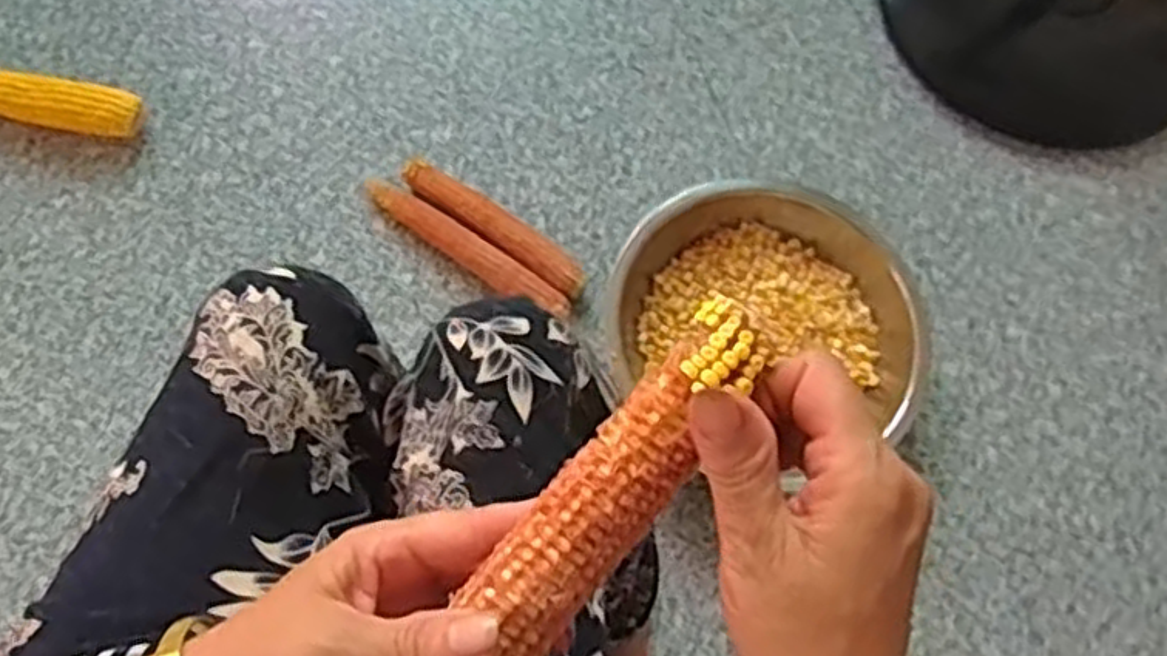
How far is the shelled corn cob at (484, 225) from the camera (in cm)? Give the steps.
Opposite edges: (406, 165), (583, 286)
Physical size ≈ 20.8 cm
Size in the image = √((583 - 406)² + (286 - 165)²) = 214 px
Focal length ≈ 990 px
Distance from the camera = focal length × physical size / size in the image = 990 × 20.8 / 214 = 96.2 cm
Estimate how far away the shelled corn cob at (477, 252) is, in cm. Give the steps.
Opposite edges: (364, 184), (564, 317)
Physical size ≈ 23.1 cm
Size in the image = √((564 - 364)² + (317 - 184)²) = 240 px
Distance from the camera = focal length × physical size / size in the image = 990 × 23.1 / 240 = 95.3 cm
